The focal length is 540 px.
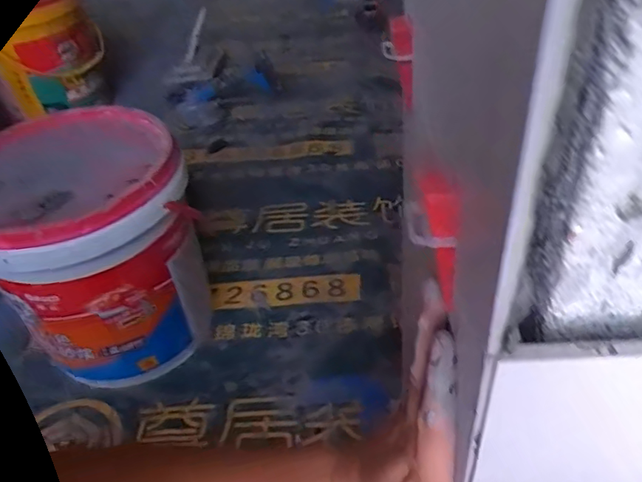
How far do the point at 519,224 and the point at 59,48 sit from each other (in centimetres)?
130.7

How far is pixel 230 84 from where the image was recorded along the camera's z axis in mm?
1358

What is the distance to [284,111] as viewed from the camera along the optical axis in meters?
1.422

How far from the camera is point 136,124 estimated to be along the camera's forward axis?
0.825 m

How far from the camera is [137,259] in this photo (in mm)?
737

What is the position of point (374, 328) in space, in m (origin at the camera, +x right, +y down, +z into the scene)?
(0.093, 0.152, 0.938)

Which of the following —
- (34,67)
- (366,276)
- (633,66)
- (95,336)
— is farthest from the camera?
(34,67)

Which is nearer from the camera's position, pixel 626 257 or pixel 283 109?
pixel 626 257

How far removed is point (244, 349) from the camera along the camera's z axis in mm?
907

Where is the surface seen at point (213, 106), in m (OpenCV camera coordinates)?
(-0.262, -0.330, 1.364)

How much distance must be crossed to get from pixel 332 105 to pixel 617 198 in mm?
1314

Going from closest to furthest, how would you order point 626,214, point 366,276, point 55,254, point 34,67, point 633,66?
point 633,66 → point 626,214 → point 55,254 → point 366,276 → point 34,67

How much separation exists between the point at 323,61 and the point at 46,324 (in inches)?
47.13

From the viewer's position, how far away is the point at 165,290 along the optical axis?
80.6cm

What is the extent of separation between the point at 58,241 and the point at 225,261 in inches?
17.03

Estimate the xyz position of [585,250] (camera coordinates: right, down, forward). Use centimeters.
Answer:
(9.2, 0.3, 18.4)

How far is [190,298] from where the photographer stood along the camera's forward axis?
883mm

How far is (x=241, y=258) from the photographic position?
1080 millimetres

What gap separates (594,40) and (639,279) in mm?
94

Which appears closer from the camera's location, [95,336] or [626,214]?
[626,214]

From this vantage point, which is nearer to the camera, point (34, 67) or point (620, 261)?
point (620, 261)

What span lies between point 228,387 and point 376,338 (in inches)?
10.01

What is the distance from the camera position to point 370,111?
145.1 centimetres
